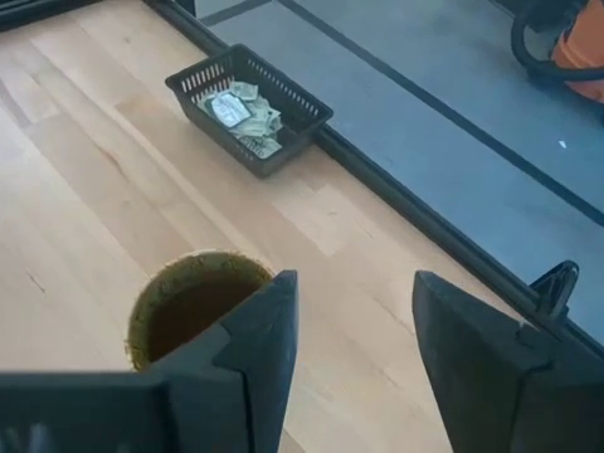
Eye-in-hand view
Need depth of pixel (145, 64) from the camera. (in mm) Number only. 531
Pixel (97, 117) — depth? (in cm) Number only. 47.6
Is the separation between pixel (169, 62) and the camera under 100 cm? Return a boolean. true
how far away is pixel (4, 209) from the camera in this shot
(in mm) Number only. 403
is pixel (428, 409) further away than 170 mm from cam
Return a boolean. true
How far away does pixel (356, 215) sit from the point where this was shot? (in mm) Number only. 445
